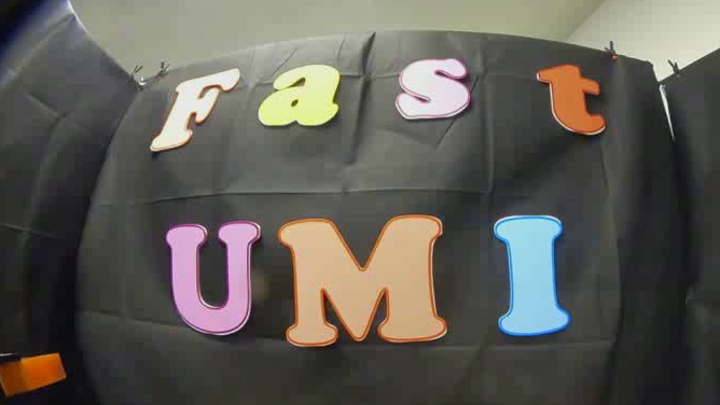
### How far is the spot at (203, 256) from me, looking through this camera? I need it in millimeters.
826 millimeters.

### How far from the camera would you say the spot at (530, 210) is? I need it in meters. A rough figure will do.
0.74 meters.

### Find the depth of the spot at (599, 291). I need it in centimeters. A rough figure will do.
63 centimeters.

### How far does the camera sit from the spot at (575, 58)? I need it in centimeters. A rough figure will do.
90 centimeters.

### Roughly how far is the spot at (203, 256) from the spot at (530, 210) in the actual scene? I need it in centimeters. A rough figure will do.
79 centimeters.

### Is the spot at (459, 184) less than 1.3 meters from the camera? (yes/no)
Yes.

